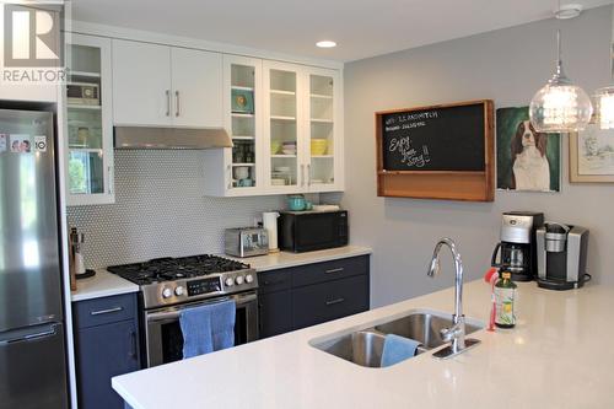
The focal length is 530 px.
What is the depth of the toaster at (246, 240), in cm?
386.9
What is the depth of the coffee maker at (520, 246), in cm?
300.8
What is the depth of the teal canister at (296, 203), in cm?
418.0
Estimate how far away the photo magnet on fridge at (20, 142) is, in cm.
247.3
